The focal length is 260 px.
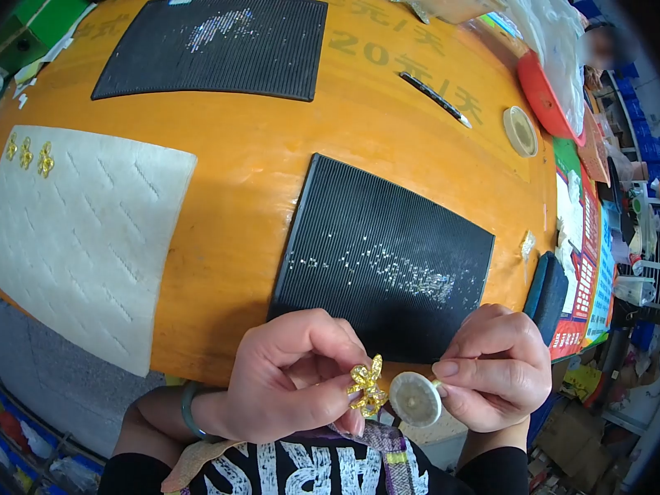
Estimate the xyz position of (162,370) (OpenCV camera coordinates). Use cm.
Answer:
(-12.9, 9.4, 14.8)

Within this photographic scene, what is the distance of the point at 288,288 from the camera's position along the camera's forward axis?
0.17 m

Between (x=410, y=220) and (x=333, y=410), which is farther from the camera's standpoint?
(x=410, y=220)

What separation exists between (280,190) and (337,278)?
2.90 inches

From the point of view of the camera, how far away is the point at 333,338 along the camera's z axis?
0.384ft

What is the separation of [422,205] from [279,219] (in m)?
0.12

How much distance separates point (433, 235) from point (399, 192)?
0.05 meters

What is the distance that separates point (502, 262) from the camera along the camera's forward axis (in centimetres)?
24.0

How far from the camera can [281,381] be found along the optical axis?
12.0 centimetres

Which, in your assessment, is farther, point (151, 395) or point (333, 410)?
point (151, 395)

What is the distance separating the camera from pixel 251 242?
167 mm

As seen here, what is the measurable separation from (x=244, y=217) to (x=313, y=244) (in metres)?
0.05

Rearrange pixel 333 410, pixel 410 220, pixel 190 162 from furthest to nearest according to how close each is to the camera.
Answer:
pixel 410 220 → pixel 190 162 → pixel 333 410

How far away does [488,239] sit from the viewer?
8.76 inches

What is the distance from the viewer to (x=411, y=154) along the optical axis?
201mm

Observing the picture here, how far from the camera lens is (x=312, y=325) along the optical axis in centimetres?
11.8

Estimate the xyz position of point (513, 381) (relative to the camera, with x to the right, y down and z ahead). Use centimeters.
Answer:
(9.0, 6.2, 8.6)

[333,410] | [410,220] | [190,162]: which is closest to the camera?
[333,410]

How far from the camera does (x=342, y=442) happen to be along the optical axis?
0.17 m

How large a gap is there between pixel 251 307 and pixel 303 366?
0.06 meters

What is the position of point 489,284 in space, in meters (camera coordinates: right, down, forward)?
(0.175, 0.038, 0.235)

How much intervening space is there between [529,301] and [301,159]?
32.1cm

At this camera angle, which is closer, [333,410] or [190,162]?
[333,410]
